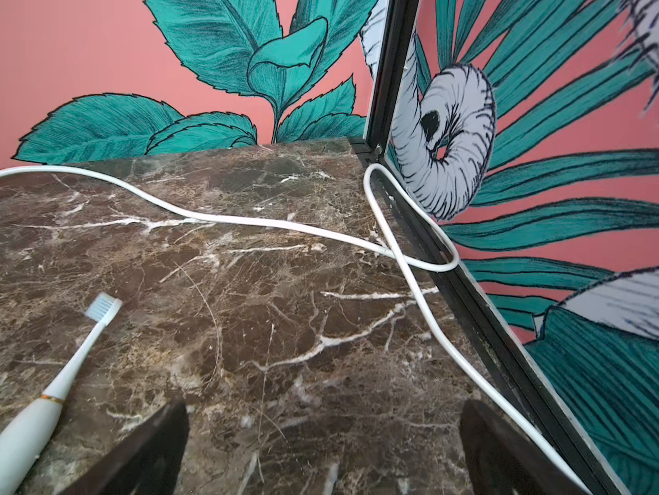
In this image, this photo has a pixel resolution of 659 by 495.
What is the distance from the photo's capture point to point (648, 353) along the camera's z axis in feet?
0.689

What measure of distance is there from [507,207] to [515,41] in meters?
0.147

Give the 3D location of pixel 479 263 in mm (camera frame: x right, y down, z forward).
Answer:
(182, 19, 343)

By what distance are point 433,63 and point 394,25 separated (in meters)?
0.076

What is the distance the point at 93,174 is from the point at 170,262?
18.0cm

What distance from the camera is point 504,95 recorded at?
0.289 m

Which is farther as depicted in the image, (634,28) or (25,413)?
(634,28)

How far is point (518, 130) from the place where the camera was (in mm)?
281

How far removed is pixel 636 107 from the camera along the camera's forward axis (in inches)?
7.97

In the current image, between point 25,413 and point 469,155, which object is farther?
point 469,155

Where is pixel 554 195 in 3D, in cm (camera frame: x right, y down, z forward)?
(20.4, -4.4, 25.9)

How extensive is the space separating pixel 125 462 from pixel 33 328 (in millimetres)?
253

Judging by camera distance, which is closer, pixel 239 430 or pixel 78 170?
pixel 239 430

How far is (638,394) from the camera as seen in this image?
21.7cm

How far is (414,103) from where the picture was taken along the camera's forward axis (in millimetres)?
422

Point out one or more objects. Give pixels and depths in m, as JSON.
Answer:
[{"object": "toothbrush", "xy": [37, 407], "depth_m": 0.170}]

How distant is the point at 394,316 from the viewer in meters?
0.255

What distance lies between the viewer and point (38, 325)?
0.222 metres
